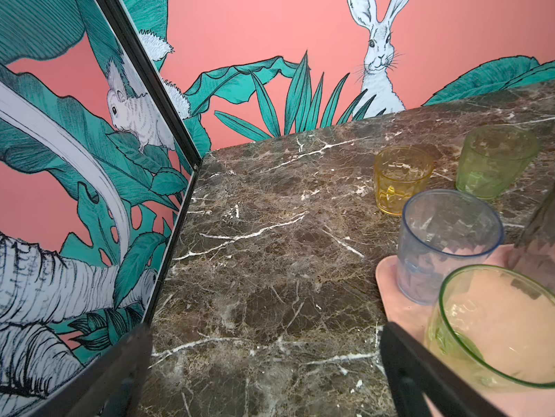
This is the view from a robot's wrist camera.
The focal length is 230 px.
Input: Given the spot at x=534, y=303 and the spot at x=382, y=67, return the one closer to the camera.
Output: The spot at x=534, y=303
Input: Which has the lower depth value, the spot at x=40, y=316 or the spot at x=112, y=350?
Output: The spot at x=112, y=350
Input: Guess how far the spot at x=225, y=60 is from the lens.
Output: Around 54.3 centimeters
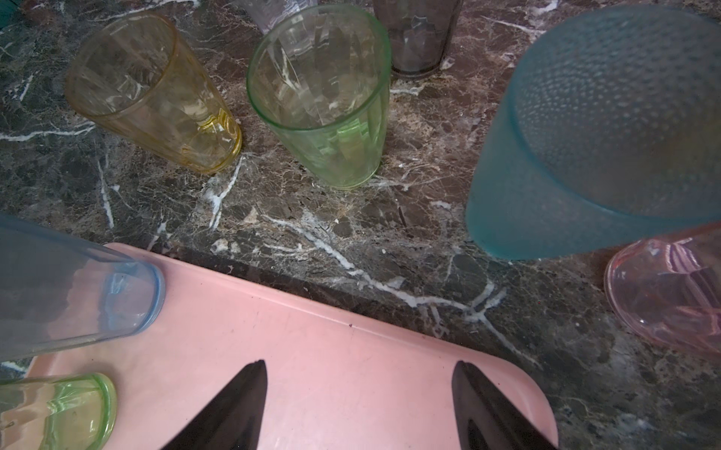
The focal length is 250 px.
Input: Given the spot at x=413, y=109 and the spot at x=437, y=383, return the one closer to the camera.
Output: The spot at x=437, y=383
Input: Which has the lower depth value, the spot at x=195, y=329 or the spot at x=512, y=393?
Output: The spot at x=512, y=393
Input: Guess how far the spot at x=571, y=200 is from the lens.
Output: Around 8.1 centimeters
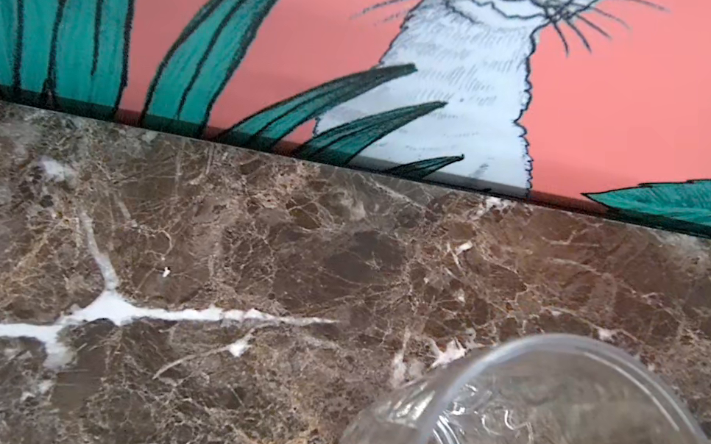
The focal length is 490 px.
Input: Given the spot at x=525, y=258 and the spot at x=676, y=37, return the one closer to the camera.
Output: The spot at x=676, y=37
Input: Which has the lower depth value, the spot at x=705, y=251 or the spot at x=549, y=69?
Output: The spot at x=549, y=69
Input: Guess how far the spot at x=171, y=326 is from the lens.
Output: Around 22.9 centimeters
